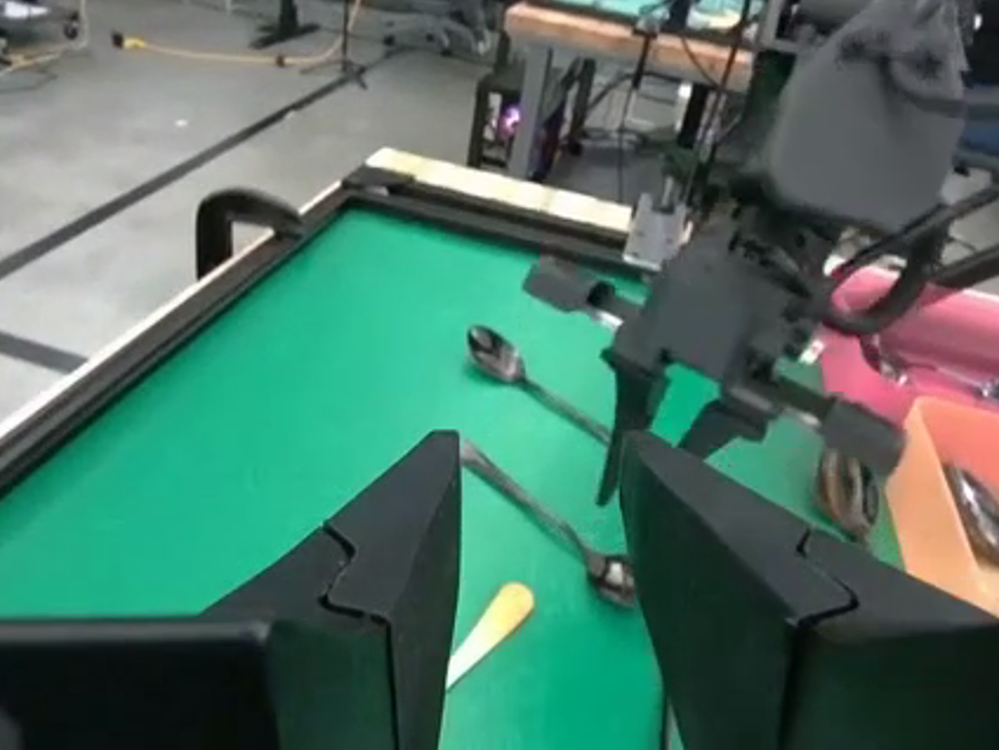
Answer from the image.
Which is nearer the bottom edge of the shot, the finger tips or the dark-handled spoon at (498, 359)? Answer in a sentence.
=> The finger tips are nearer the bottom of the shot than the dark-handled spoon at (498, 359).
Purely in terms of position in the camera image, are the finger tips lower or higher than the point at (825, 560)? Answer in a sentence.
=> In the camera image, the finger tips appear higher than the point at (825, 560).
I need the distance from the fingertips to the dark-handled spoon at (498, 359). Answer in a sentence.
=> The Euclidean distance from the gripper fingertips to the dark-handled spoon at (498, 359) is 17.7 inches.
